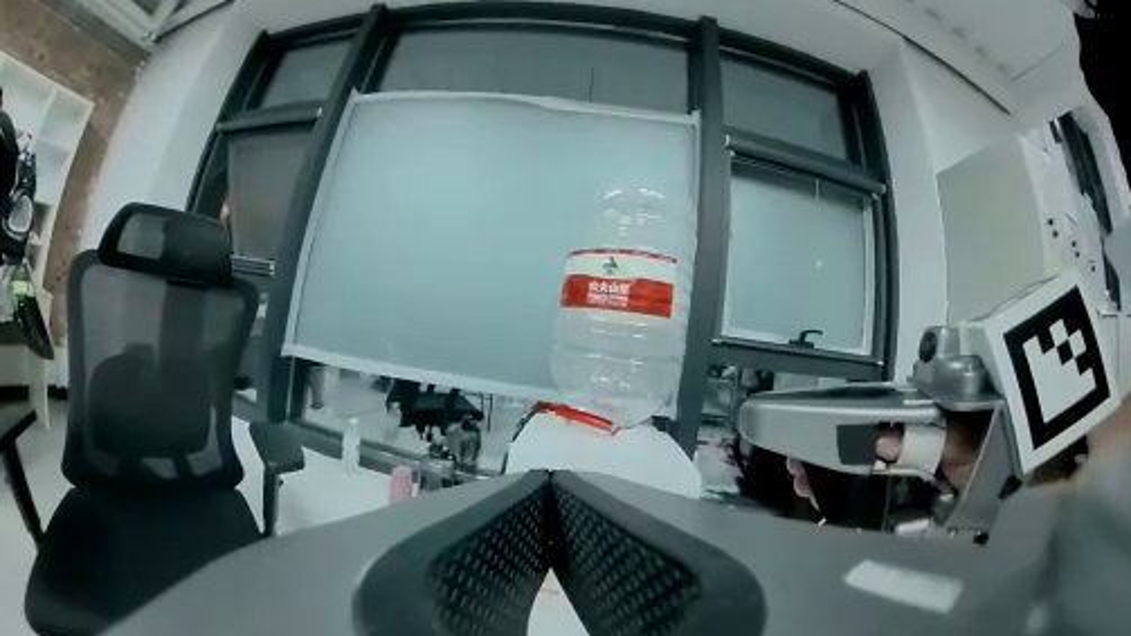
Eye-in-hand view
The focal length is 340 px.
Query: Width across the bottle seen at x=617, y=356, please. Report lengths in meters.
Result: 0.21 meters, roughly.
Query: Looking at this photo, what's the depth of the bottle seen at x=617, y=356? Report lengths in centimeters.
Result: Roughly 52 centimeters from the viewpoint.
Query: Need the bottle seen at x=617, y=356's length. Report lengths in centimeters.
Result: My estimate is 38 centimeters.
